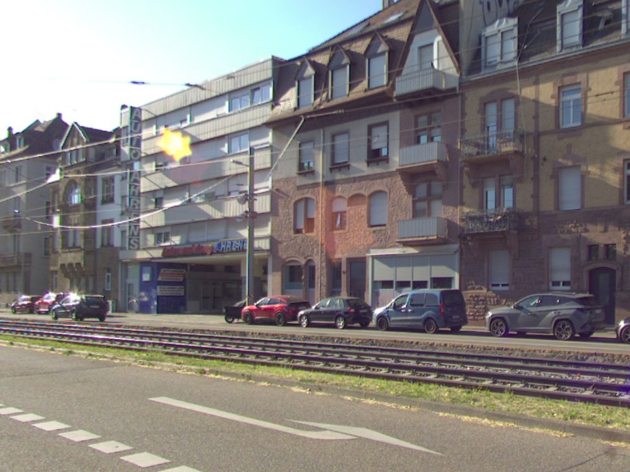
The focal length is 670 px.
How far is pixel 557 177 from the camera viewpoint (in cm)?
2783

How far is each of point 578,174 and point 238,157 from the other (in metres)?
24.3

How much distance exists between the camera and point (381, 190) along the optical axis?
35.6m

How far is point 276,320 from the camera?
112 ft

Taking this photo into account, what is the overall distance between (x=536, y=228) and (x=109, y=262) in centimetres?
4010

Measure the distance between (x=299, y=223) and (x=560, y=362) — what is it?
27.6m

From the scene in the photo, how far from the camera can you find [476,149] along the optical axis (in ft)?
102

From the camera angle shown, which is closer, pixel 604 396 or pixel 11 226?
pixel 604 396

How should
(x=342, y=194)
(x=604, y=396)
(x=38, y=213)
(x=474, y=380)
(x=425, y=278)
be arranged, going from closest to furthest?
(x=604, y=396) < (x=474, y=380) < (x=425, y=278) < (x=342, y=194) < (x=38, y=213)

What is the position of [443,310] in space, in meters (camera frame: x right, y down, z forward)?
(5.17, 2.90, 26.09)

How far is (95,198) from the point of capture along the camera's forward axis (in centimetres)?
6070

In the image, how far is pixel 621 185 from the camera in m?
25.6

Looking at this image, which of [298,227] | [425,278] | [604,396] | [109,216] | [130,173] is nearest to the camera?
[604,396]

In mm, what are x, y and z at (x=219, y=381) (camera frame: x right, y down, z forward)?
(-1492, 2257, 10811)

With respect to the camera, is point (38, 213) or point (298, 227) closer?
point (298, 227)

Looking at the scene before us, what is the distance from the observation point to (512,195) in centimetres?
2916

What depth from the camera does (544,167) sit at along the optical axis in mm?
28269

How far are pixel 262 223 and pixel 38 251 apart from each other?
127 feet

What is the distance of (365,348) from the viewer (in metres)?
18.4

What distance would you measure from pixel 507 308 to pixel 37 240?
60.5 m

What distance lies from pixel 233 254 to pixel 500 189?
68.1 ft

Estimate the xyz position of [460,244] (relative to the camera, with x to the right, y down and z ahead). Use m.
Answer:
(6.99, 0.38, 31.39)
